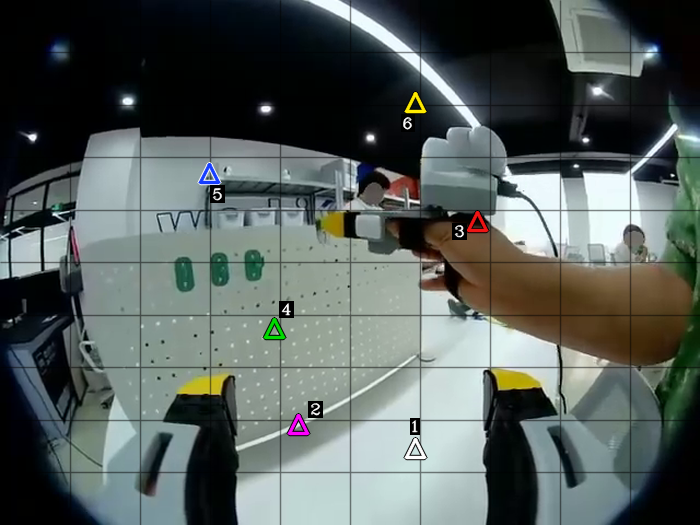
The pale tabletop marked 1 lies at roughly twenty-nine centimetres from the camera.
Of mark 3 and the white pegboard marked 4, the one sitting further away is the white pegboard marked 4.
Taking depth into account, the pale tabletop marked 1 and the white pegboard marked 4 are thirty-one centimetres apart.
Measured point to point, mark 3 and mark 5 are two hundred ninety-one centimetres apart.
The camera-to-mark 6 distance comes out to two hundred fifty-one centimetres.
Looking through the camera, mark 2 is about thirty-six centimetres away.
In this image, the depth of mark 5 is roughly two hundred sixteen centimetres.
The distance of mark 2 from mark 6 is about three hundred forty-six centimetres.
